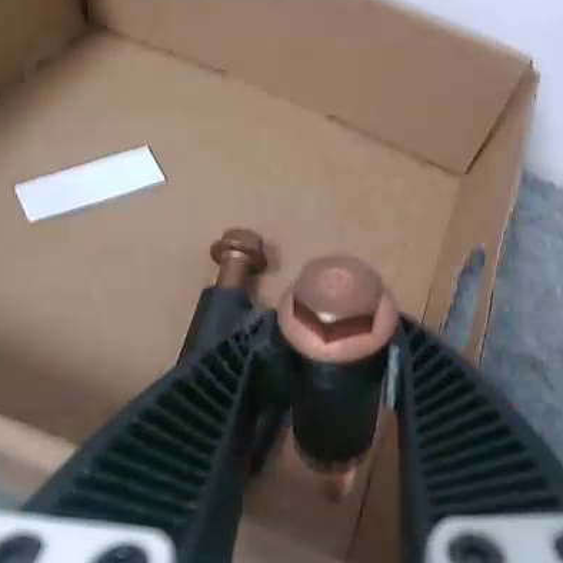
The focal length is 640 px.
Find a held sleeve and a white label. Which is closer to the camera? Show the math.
Held sleeve: pixel (333, 410), depth ~ 11.9 cm
White label: pixel (90, 183), depth ~ 24.0 cm
Depths: 11.9 < 24.0
Answer: held sleeve
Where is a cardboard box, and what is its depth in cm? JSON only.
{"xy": [309, 20], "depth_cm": 25.1}
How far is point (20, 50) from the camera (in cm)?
25.1
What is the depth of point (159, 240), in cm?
23.4
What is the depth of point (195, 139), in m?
0.265
